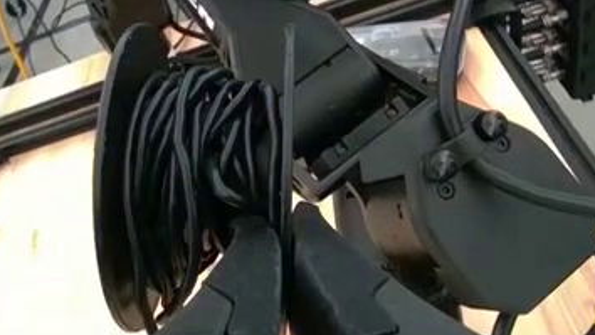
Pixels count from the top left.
The spot at (389, 24) has a depth from the camera of 24in.
The depth of the spot at (173, 157) is 5in.
The range from the camera to the spot at (76, 322) is 20in.
Between the spot at (22, 273) and the spot at (244, 189), the more distant from the lens is the spot at (22, 273).
The spot at (133, 283) lies at roughly 5in from the camera.
The distance from the camera to the spot at (261, 191) comes out to 4in.
